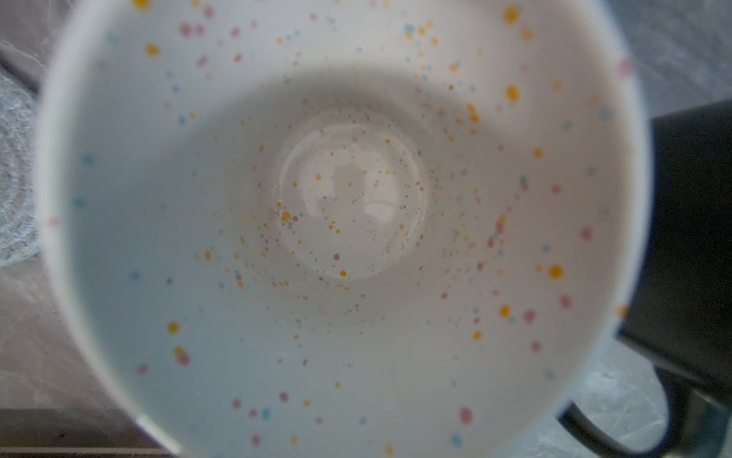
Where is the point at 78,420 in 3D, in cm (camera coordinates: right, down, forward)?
(-17.8, 11.9, 16.4)

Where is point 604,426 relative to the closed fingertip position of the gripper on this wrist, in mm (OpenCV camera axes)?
(167, 78, 78)

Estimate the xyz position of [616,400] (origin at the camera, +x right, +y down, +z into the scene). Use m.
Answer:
(0.172, 0.111, 0.170)

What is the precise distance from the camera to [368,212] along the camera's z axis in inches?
5.21

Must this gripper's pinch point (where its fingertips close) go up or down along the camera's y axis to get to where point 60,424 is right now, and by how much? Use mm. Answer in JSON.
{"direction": "down", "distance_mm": 71}

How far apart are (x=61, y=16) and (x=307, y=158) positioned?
148mm

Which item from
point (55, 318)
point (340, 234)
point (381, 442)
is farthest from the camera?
point (55, 318)

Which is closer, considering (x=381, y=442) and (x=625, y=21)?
(x=381, y=442)

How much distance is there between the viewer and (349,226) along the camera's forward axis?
0.436 feet

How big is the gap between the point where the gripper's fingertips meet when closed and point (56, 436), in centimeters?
21.9

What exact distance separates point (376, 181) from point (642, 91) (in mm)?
163

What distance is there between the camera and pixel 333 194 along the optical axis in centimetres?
13.1

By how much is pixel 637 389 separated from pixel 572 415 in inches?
4.57

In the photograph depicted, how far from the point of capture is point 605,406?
17.0cm

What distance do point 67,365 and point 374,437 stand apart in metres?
0.212

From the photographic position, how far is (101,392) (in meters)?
0.162

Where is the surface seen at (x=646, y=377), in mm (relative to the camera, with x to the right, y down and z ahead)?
(190, 95, 168)

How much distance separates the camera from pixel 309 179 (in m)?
0.130

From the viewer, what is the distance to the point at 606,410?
0.171 m

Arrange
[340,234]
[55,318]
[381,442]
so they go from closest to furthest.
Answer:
[381,442] → [340,234] → [55,318]

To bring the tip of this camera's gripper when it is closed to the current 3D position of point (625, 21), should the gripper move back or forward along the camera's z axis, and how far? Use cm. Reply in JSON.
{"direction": "forward", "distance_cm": 4.8}

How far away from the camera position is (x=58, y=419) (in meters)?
0.163

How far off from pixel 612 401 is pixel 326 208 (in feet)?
0.729

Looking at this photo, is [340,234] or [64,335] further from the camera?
[64,335]

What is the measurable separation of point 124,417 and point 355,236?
187 mm

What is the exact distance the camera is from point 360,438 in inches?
2.34
